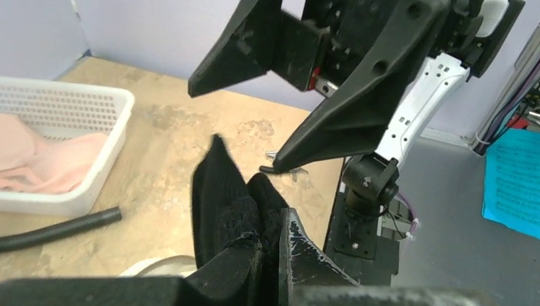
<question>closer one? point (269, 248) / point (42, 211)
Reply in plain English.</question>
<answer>Point (269, 248) is closer to the camera.</answer>
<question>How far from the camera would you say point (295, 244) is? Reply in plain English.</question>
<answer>It's 10.3cm away.</answer>
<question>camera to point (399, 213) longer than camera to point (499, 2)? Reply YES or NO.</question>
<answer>YES</answer>
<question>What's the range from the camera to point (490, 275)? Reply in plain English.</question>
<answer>Looks like 54.8cm.</answer>
